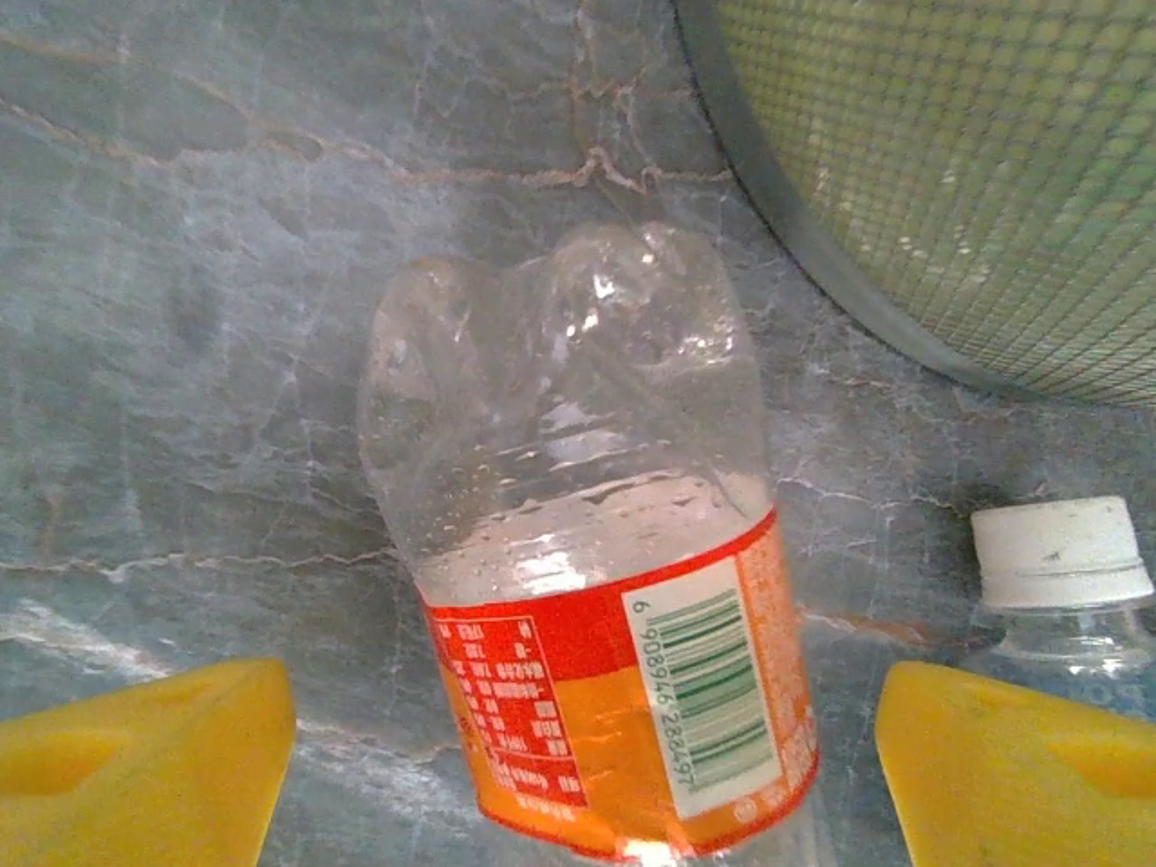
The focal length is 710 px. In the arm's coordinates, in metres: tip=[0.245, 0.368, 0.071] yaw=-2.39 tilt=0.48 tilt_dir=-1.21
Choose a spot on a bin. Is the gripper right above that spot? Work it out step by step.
Bin: at (940, 163)
Where the gripper would land: (588, 693)
Error right in the image ≈ 0.055 m
Error up in the image ≈ 0.075 m
Image right, in the arm's axes = (cos(yaw), sin(yaw)) = (cos(-2.39), sin(-2.39)) = (-0.731, -0.683)
Image up, in the arm's axes = (-sin(yaw), cos(yaw)) = (0.683, -0.731)
Move = error right · image right + error up · image up = 0.055 · (-0.731, -0.683) + 0.075 · (0.683, -0.731) = (0.011, -0.092) m
Target = tip + move = (0.245, 0.368) + (0.011, -0.092) = (0.256, 0.276) m
Length of the move = √(0.011² + (-0.092)²) = 0.093 m
Lined up (within 0.02 m)? 0.093 ≥ 0.02, so no
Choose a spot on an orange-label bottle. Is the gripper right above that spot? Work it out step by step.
Orange-label bottle: at (578, 596)
Where the gripper would land: (588, 693)
Error right in the image ≈ -0.002 m
Error up in the image ≈ 0.013 m
Image right, in the arm's axes = (cos(yaw), sin(yaw)) = (cos(-2.39), sin(-2.39)) = (-0.731, -0.683)
Image up, in the arm's axes = (-sin(yaw), cos(yaw)) = (0.683, -0.731)
Move = error right · image right + error up · image up = -0.002 · (-0.731, -0.683) + 0.013 · (0.683, -0.731) = (0.010, -0.008) m
Target = tip + move = (0.245, 0.368) + (0.010, -0.008) = (0.255, 0.360) m
Length of the move = √(0.010² + (-0.008)²) = 0.013 m
Lined up (within 0.02 m)? 0.013 < 0.02, so yes
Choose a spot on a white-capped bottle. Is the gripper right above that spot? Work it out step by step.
White-capped bottle: at (1066, 578)
Where the gripper would land: (588, 693)
Error right in the image ≈ 0.106 m
Error up in the image ≈ 0.004 m
Image right, in the arm's axes = (cos(yaw), sin(yaw)) = (cos(-2.39), sin(-2.39)) = (-0.731, -0.683)
Image up, in the arm's axes = (-sin(yaw), cos(yaw)) = (0.683, -0.731)
Move = error right · image right + error up · image up = 0.106 · (-0.731, -0.683) + 0.004 · (0.683, -0.731) = (-0.075, -0.075) m
Target = tip + move = (0.245, 0.368) + (-0.075, -0.075) = (0.170, 0.293) m
Length of the move = √((-0.075)² + (-0.075)²) = 0.106 m
Lined up (within 0.02 m)? 0.106 ≥ 0.02, so no
